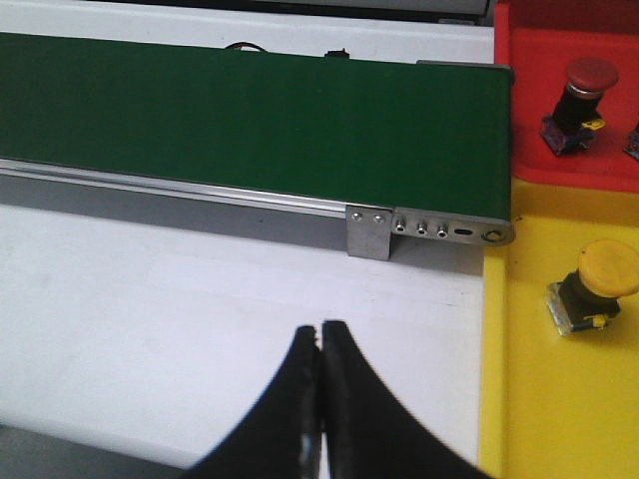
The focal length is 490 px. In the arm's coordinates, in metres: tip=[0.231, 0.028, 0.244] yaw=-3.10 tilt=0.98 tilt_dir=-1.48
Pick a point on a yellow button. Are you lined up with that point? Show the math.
Yellow button: pixel (609, 263)
Spot straight below the gripper: below the image
Error right in the image: about 0.157 m
Error up in the image: about 0.110 m
Image right, in the arm's axes = (cos(yaw), sin(yaw)) = (cos(-3.10), sin(-3.10)) = (-0.999, -0.042)
Image up, in the arm's axes = (-sin(yaw), cos(yaw)) = (0.042, -0.999)
Move = error right * image right + error up * image up = 0.157 * (-0.999, -0.042) + 0.110 * (0.042, -0.999) = (-0.152, -0.116) m
New position = tip + move = (0.231, 0.028) + (-0.152, -0.116) = (0.079, -0.088) m
Length of the move = sqrt((-0.152)^2 + (-0.116)^2) = 0.191 m
Lined up (within 0.02 m)? 0.191 >= 0.02, so no
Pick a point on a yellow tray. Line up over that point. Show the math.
Yellow tray: pixel (560, 394)
Spot straight below the gripper: below the image
Error right in the image: about 0.136 m
Error up in the image: about 0.057 m
Image right, in the arm's axes = (cos(yaw), sin(yaw)) = (cos(-3.10), sin(-3.10)) = (-0.999, -0.042)
Image up, in the arm's axes = (-sin(yaw), cos(yaw)) = (0.042, -0.999)
Move = error right * image right + error up * image up = 0.136 * (-0.999, -0.042) + 0.057 * (0.042, -0.999) = (-0.133, -0.063) m
New position = tip + move = (0.231, 0.028) + (-0.133, -0.063) = (0.098, -0.035) m
Length of the move = sqrt((-0.133)^2 + (-0.063)^2) = 0.147 m
Lined up before the move (within 0.02 m)? 0.147 >= 0.02, so no
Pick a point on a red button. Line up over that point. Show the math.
Red button: pixel (591, 74)
Spot straight below the gripper: below the image
Error right in the image: about 0.196 m
Error up in the image: about 0.272 m
Image right, in the arm's axes = (cos(yaw), sin(yaw)) = (cos(-3.10), sin(-3.10)) = (-0.999, -0.042)
Image up, in the arm's axes = (-sin(yaw), cos(yaw)) = (0.042, -0.999)
Move = error right * image right + error up * image up = 0.196 * (-0.999, -0.042) + 0.272 * (0.042, -0.999) = (-0.184, -0.280) m
New position = tip + move = (0.231, 0.028) + (-0.184, -0.280) = (0.047, -0.252) m
Length of the move = sqrt((-0.184)^2 + (-0.280)^2) = 0.335 m
Lined up before the move (within 0.02 m)? 0.335 >= 0.02, so no
